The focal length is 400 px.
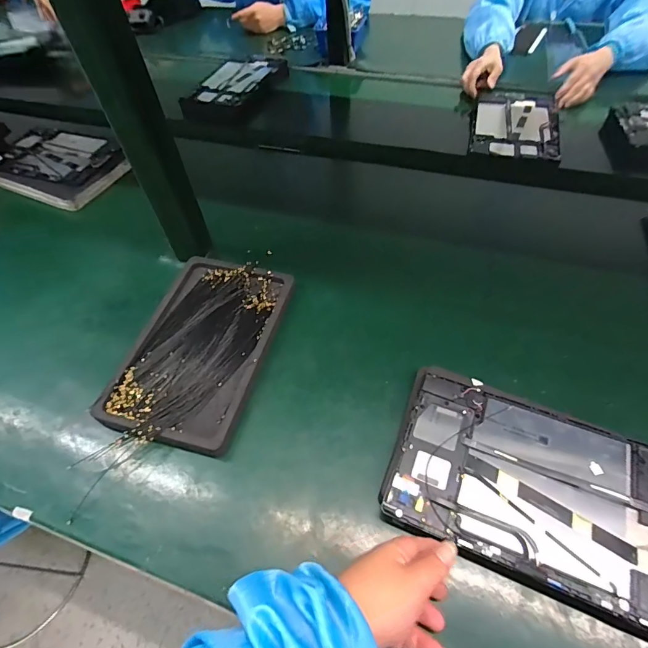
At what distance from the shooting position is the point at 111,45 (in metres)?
0.354

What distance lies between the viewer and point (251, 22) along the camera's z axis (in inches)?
42.69

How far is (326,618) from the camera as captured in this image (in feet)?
0.816

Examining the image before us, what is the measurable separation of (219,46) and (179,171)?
113.1 centimetres

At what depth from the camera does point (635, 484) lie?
0.354 meters

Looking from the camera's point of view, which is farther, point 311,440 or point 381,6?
point 381,6

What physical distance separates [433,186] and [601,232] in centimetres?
26.6

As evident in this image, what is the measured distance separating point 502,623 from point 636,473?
0.178m

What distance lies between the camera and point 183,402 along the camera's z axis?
443mm

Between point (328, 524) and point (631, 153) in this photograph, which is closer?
point (328, 524)

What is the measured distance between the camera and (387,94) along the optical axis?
1016 mm

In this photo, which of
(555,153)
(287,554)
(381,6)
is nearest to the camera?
(287,554)

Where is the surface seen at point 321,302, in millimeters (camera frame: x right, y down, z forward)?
(-4, -28, 529)

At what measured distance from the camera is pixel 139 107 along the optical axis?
40.0 cm

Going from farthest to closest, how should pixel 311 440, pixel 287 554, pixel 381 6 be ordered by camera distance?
pixel 381 6
pixel 311 440
pixel 287 554

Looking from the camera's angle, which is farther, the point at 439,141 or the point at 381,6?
the point at 381,6

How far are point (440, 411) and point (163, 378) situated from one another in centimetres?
31.1

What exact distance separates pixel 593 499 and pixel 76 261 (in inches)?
28.98

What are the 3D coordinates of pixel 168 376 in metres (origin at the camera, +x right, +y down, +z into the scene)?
(-0.181, 0.060, 0.462)

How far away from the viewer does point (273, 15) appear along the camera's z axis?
109.0cm

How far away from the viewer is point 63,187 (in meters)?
0.700

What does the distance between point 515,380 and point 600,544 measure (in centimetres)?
17.1

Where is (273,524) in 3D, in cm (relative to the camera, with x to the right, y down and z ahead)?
(-4.8, 18.8, 37.4)
